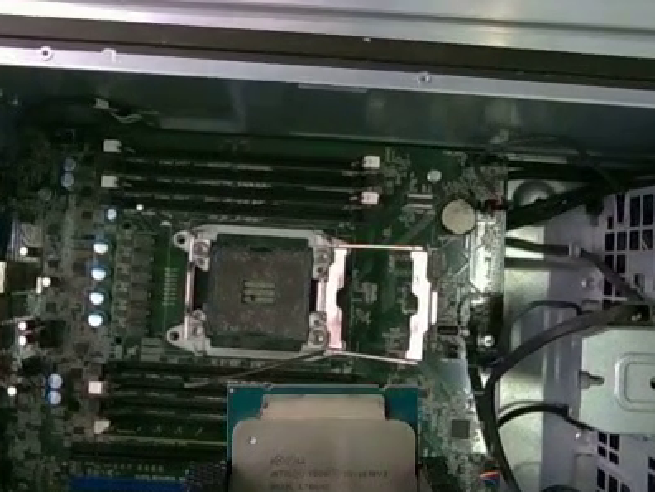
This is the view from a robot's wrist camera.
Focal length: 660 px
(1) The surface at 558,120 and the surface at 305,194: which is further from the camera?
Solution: the surface at 305,194
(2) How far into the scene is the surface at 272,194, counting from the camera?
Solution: 15.1 inches
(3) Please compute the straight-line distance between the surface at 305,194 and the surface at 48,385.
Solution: 7.2 inches
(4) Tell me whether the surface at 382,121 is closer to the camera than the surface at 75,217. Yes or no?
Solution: yes
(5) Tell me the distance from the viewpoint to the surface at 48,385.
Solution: 14.5 inches
